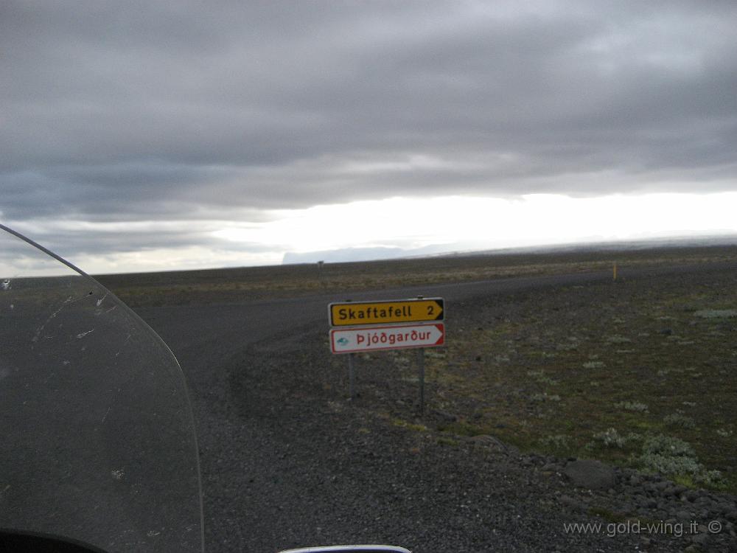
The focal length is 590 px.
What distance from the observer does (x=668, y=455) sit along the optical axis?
6797 mm

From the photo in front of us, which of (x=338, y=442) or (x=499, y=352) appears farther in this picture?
(x=499, y=352)

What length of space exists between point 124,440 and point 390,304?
273 inches

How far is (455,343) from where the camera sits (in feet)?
50.9

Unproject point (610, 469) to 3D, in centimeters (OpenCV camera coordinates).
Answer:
(243, 194, 589)

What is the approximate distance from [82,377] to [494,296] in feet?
82.9

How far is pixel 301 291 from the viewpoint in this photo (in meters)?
38.8

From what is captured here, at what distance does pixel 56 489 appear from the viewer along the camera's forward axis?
1.64 metres

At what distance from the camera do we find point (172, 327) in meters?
19.8

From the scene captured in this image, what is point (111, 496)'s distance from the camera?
168 centimetres

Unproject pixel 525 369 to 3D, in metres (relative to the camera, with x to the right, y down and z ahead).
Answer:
(3.26, 1.93, 12.14)

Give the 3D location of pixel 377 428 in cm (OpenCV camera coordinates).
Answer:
(11, 190, 731)

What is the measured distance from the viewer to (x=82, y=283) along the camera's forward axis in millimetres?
1830

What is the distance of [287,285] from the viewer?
48.6 m

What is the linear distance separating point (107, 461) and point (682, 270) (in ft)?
141

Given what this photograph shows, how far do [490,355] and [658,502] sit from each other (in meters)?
8.67

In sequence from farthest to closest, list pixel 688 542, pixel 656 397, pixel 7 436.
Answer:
1. pixel 656 397
2. pixel 688 542
3. pixel 7 436

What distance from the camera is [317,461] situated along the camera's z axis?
6109mm

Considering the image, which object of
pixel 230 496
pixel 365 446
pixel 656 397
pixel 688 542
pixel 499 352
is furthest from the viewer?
pixel 499 352

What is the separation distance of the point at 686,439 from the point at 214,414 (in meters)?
6.24

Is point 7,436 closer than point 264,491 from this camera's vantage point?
Yes

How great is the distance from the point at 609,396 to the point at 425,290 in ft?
74.4

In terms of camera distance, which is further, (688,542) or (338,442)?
(338,442)
